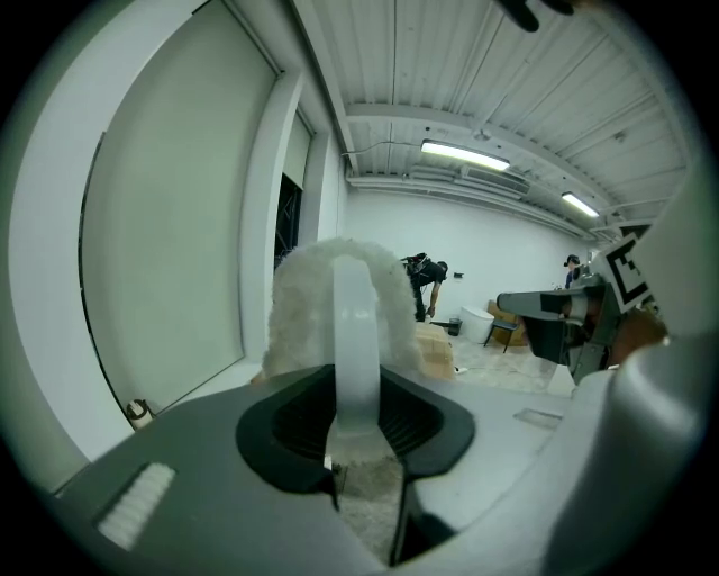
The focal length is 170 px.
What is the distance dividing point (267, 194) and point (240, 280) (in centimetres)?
53.8

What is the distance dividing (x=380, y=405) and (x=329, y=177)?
222.2 centimetres

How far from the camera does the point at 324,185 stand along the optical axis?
1.670m

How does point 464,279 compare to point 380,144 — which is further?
point 464,279

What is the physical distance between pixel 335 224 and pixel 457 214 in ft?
7.909

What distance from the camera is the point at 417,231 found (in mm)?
2974

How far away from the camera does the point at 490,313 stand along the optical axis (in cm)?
290.8

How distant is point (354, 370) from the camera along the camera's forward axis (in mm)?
84

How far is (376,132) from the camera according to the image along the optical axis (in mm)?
1806

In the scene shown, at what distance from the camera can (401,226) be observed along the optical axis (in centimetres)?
297.9

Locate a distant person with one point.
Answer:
[428,284]

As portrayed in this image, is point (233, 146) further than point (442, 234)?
No

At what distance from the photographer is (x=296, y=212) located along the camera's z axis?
5.415ft

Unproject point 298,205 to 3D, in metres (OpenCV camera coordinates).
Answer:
(-0.618, -0.859, 1.650)

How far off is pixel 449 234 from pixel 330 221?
2.298 m

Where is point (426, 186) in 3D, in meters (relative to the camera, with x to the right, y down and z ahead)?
(1.173, -1.683, 2.495)

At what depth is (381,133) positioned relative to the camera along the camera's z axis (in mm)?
1825

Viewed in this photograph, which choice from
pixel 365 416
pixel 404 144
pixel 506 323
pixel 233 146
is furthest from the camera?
pixel 506 323
